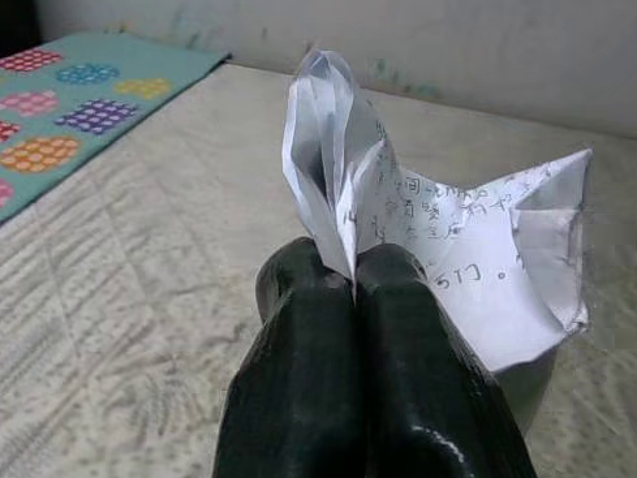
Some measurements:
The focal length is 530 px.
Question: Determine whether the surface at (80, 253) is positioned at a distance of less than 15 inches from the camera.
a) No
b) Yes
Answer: a

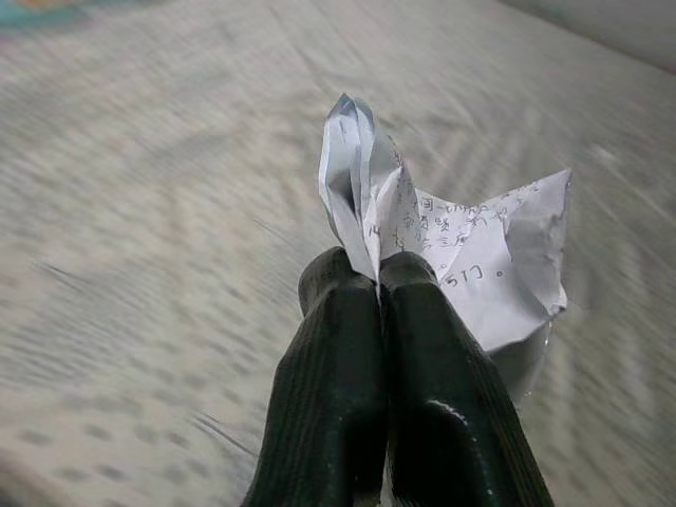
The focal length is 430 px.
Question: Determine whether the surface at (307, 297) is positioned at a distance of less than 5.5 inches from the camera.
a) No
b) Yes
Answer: b

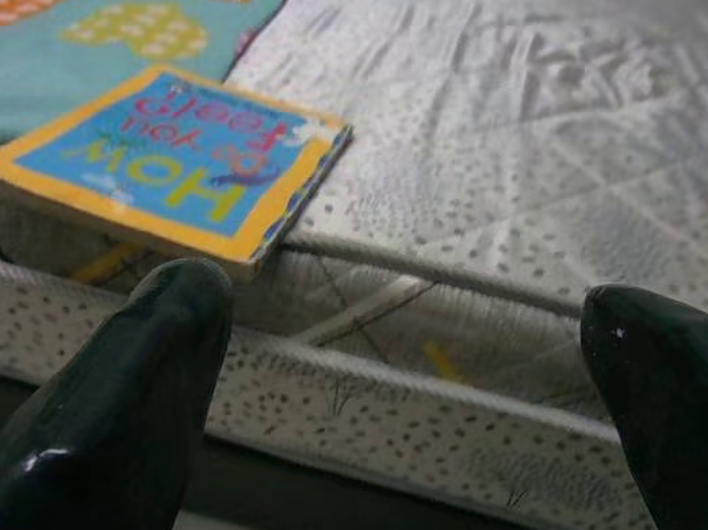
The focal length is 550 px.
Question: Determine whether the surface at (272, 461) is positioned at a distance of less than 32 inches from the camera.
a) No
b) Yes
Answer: b

